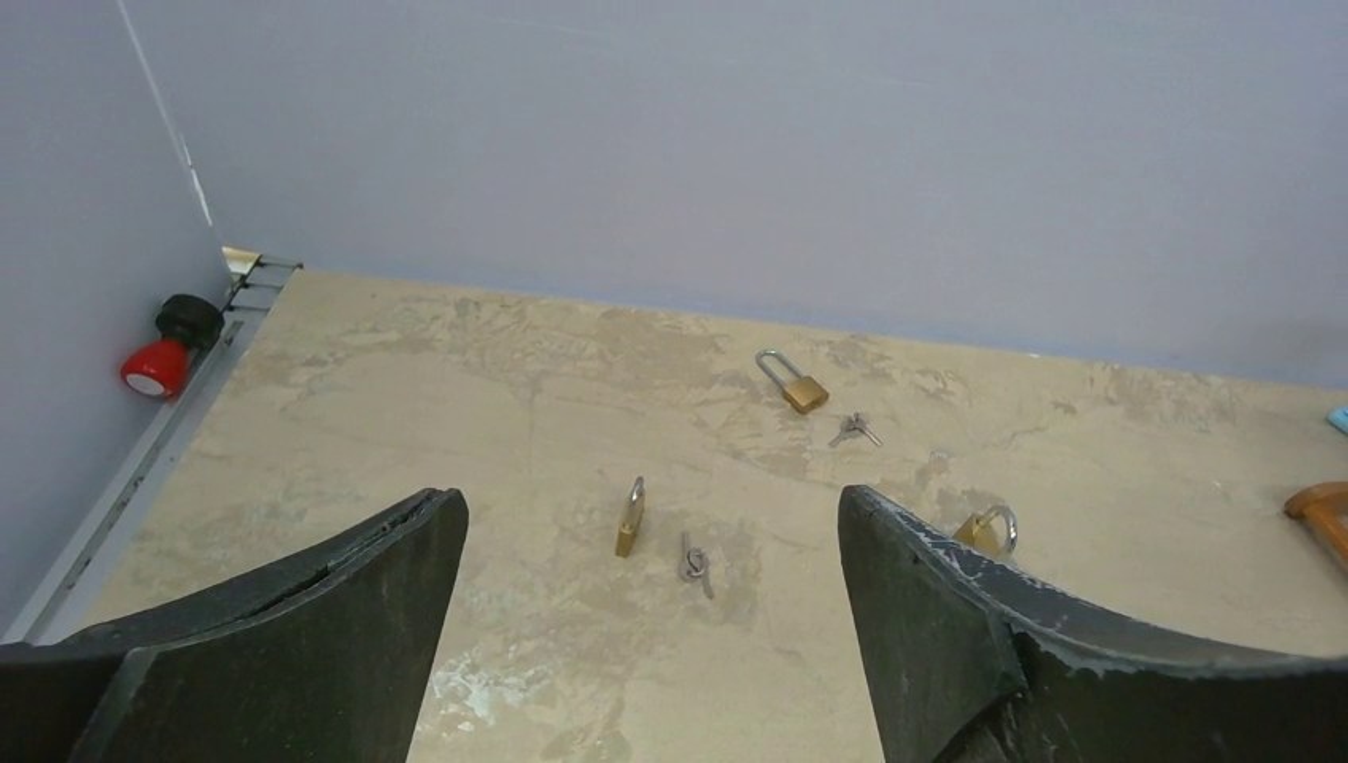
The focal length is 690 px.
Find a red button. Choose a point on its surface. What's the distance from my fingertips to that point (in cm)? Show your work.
Where the fingertips would meet: at (648, 503), depth ≈ 14.8 cm
Red button: at (156, 353), depth ≈ 49.6 cm
Forward = object depth − fingertip depth = 49.6 − 14.8 = 34.8 cm
Right of the fingertips ≈ -38.0 cm
Down from the fingertips ≈ -5.0 cm
Straight-line distance = √(forward² + right² + down²) = √(34.8² + (-38.0)² + (-5.0)²) = 51.8 cm
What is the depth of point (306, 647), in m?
0.087
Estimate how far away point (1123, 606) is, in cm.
49.2
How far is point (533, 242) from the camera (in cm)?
59.1
